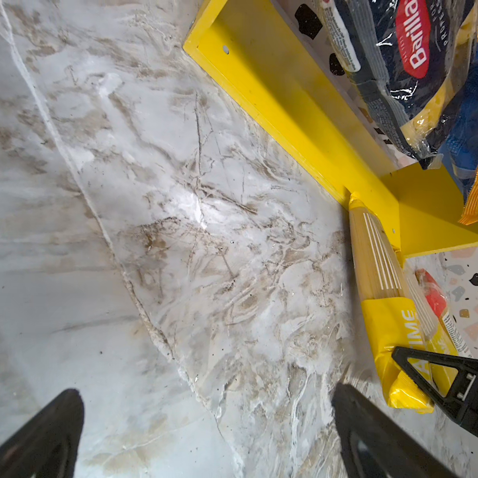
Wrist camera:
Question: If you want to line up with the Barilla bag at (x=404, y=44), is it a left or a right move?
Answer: Right, judging by the image.

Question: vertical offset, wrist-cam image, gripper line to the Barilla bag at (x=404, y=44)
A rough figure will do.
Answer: That's 5in up, gripper frame.

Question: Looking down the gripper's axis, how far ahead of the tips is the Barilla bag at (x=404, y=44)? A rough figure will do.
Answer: 7in from the fingertips.

